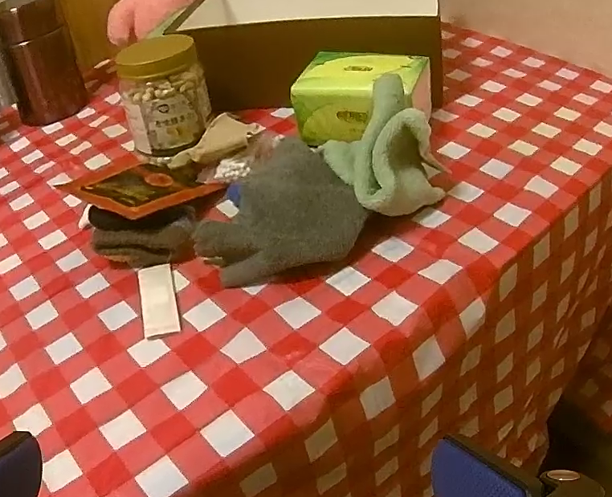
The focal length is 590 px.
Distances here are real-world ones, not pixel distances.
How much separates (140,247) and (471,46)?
0.597m

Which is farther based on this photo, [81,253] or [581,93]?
[581,93]

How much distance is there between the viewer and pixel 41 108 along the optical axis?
82.1 cm

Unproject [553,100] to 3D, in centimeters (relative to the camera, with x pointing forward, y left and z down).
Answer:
(70.3, -31.6, -18.9)

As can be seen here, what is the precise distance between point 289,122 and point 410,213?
0.780 ft

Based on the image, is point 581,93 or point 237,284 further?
point 581,93

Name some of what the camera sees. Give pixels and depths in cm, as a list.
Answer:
- grey cloth (287, 222): 51.9 cm
- nut jar (164, 97): 62.9 cm
- dark folded cloth (142, 235): 52.7 cm
- open brown box (319, 37): 68.0 cm
- green tissue pack (355, 93): 60.2 cm
- mint green cloth (391, 157): 51.3 cm

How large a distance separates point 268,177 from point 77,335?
224 millimetres

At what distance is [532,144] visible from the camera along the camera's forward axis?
627 mm

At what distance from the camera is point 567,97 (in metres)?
0.705

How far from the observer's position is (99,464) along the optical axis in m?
0.377

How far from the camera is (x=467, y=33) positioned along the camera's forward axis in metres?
0.896

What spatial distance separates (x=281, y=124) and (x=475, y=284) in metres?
0.343

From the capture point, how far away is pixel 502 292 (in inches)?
19.98

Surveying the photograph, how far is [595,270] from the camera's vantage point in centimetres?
66.5

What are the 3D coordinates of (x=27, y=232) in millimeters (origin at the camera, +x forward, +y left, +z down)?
(615, 306, -21)

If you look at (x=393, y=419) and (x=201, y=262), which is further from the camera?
(x=201, y=262)

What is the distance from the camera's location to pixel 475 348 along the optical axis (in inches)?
20.18
